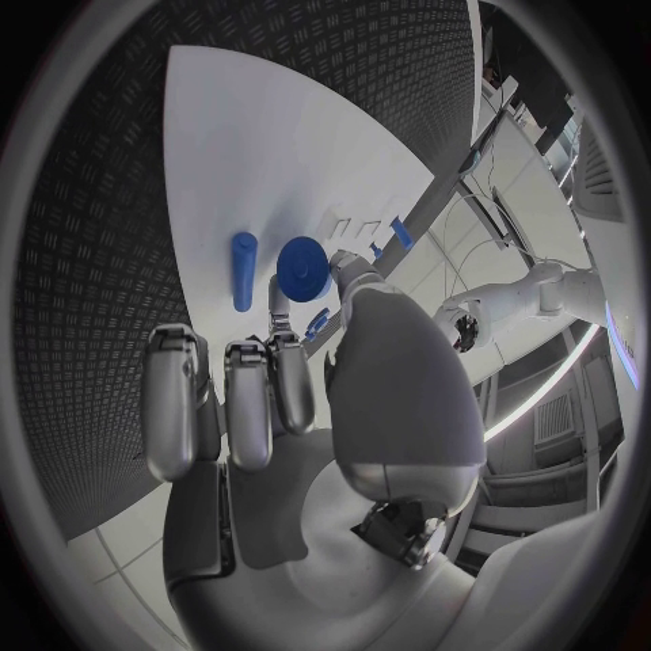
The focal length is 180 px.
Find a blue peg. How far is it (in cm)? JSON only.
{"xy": [244, 269], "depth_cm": 9.5}
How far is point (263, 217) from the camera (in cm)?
9.9
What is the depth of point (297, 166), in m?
0.087
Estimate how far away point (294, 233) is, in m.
0.134
